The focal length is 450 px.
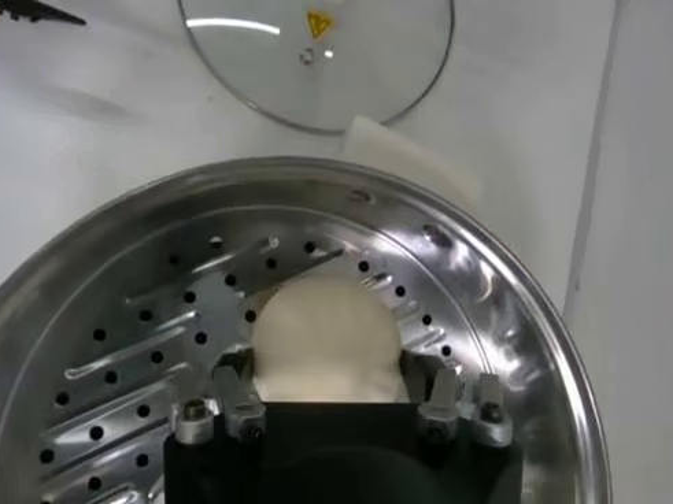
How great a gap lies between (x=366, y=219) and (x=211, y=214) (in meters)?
0.086

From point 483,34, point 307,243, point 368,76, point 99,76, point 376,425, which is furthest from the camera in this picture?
point 483,34

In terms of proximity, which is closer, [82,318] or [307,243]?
[82,318]

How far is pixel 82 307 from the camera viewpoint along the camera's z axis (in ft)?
0.724

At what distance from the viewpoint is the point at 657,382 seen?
1.699ft

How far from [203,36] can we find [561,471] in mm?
430

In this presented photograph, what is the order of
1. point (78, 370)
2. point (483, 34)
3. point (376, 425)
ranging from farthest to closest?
point (483, 34)
point (78, 370)
point (376, 425)

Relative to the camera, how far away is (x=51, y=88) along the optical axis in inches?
14.43

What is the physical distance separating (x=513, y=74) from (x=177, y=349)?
18.58 inches

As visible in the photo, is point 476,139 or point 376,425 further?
point 476,139

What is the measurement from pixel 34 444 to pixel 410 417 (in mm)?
184

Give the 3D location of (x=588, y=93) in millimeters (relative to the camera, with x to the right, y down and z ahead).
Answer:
(296, -186, 546)

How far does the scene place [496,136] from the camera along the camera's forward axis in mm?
500

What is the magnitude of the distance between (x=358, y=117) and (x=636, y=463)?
468mm

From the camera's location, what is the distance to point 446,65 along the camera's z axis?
48.9cm

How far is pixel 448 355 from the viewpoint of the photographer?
284mm

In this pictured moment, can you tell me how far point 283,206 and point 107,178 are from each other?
0.686ft

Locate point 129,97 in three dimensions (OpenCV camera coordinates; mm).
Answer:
(-184, -137, 385)

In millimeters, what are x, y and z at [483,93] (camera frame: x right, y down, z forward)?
(159, -173, 502)

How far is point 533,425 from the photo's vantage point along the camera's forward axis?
0.850 feet

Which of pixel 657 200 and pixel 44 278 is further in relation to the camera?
pixel 657 200

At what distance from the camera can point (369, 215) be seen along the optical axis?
9.61 inches

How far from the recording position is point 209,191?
191 millimetres
